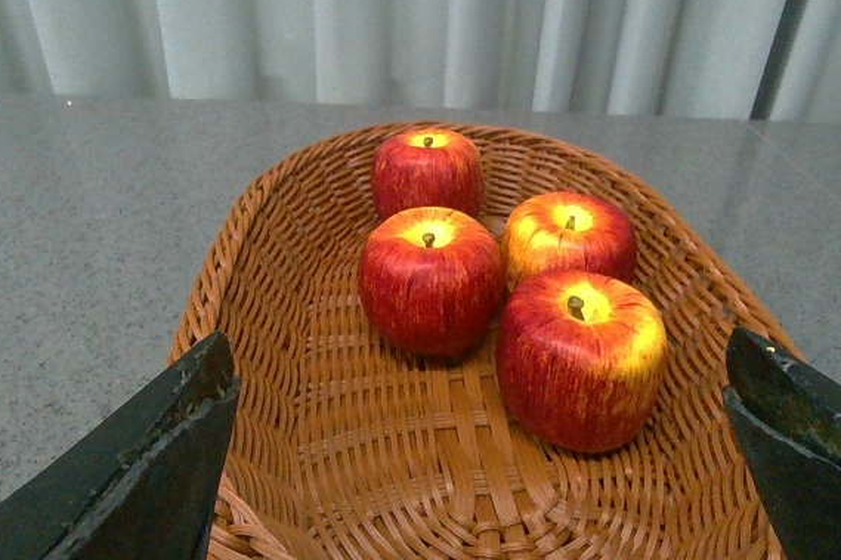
Prompt: Could you tell me whether the apple at 430,281 would fit into a gap 38 millimeters wide?
[1] No
[2] Yes
Response: [1] No

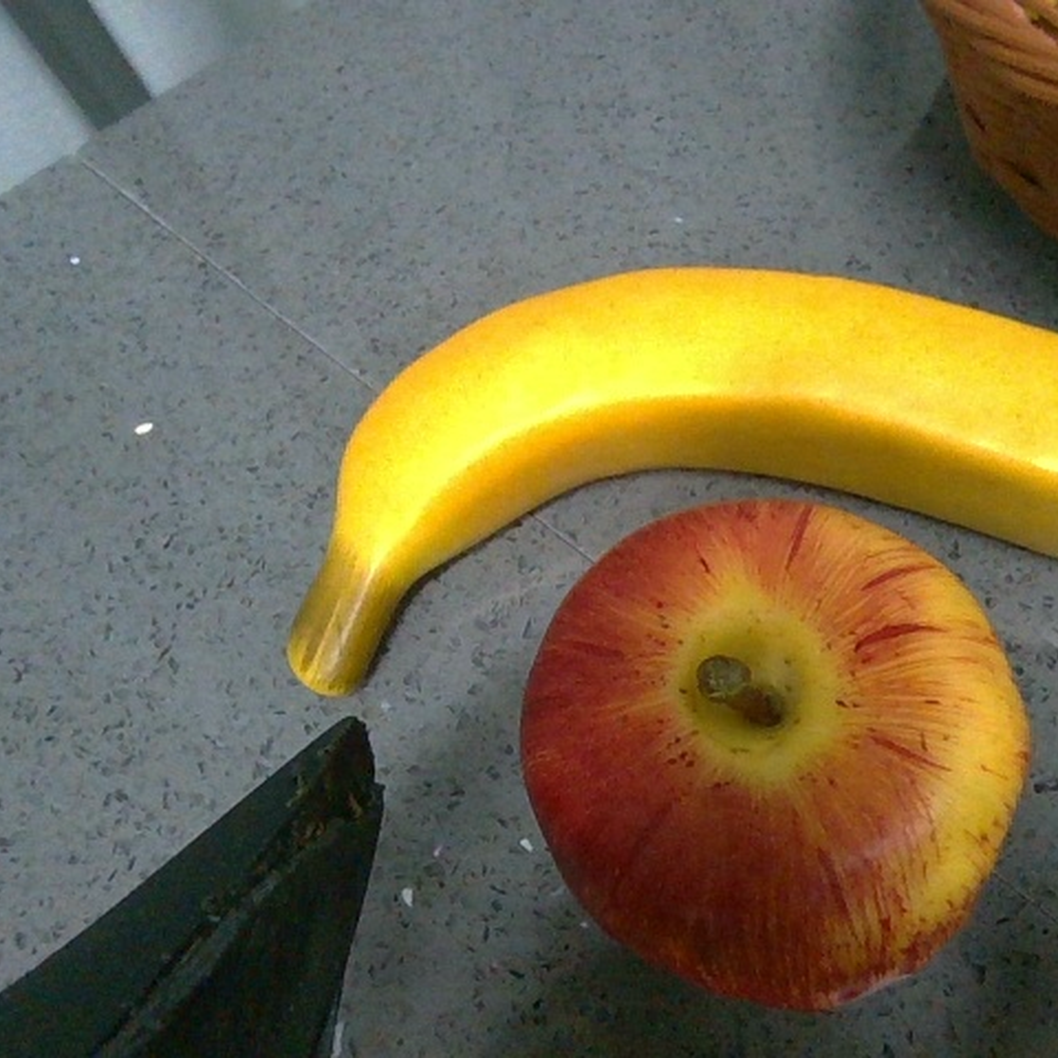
Prompt: Could you tell me whether the red apple at 779,741 would fit into a gap 30 millimeters wide?
[1] No
[2] Yes
Response: [1] No

